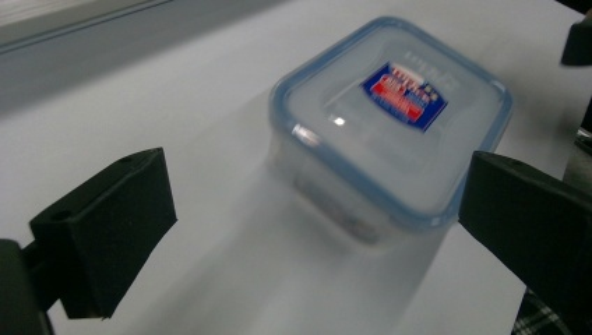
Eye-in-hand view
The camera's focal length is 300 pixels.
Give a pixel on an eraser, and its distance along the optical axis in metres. Not in view.
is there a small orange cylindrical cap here No.
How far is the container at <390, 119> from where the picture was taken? 0.134 metres.
